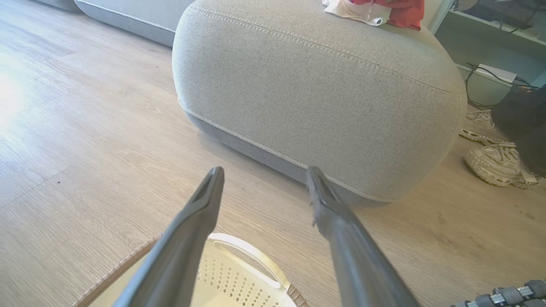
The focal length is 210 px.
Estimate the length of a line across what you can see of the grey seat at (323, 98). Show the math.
Actual span ≈ 55.1 cm
Opposite edges: (171, 62), (459, 131)
Apparent span = sqrt((459 - 171)^2 + (131 - 62)^2) = 296 px
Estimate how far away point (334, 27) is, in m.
0.335
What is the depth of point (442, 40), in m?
1.261
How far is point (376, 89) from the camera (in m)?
0.306
